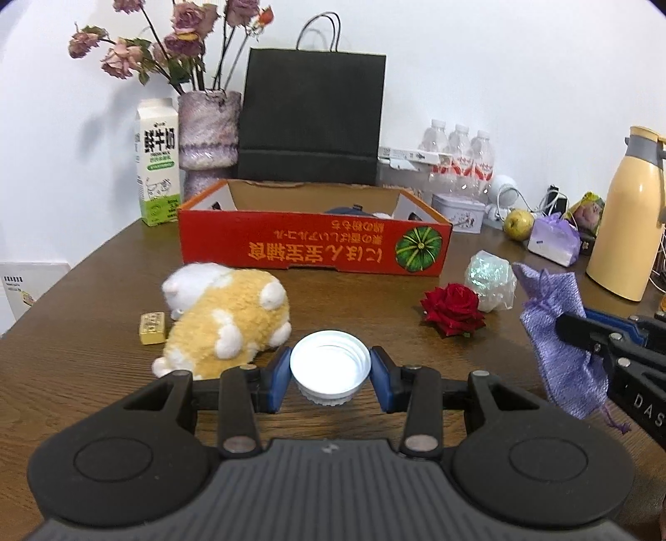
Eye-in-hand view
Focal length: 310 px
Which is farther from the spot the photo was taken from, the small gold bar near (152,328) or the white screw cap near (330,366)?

small gold bar

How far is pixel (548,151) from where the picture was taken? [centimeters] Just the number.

65.9

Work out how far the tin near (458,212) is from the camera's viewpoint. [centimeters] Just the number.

57.4

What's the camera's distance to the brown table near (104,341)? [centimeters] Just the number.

21.3

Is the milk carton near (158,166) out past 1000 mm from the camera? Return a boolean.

False

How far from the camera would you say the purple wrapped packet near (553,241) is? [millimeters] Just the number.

484

